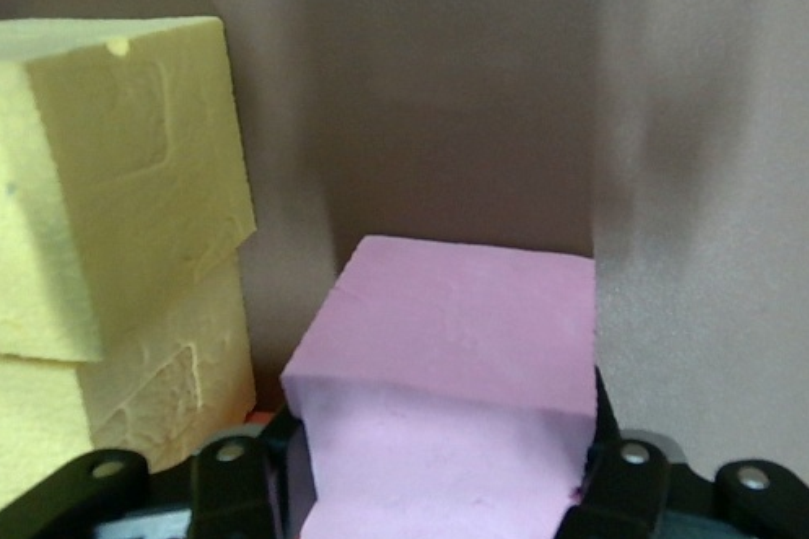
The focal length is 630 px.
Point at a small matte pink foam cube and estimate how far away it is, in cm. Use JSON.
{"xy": [441, 372], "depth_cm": 12.1}
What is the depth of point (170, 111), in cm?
13.9
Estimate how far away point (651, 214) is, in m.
0.163
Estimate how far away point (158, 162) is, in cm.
13.6
